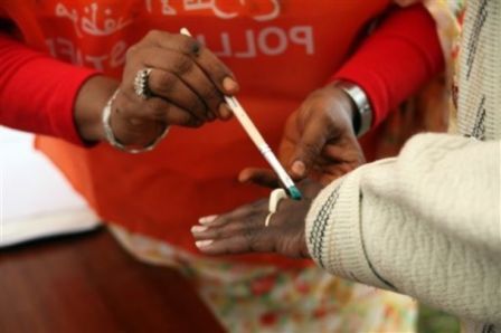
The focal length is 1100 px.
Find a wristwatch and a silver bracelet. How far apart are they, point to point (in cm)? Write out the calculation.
Wristwatch: pixel (360, 106), depth: about 114.2 cm
Silver bracelet: pixel (113, 136), depth: about 107.6 cm
Difference across the image: about 25.1 cm
Depth difference = 114.2 - 107.6 = 6.6 cm
Distance = sqrt(difference across the image^2 + depth difference^2) = sqrt(25.1^2 + 6.6^2) = 26.0 cm
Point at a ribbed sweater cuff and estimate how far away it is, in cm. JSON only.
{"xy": [340, 231], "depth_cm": 86.1}
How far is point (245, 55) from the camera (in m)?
1.168
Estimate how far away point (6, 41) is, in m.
1.129
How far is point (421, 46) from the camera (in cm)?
118.5
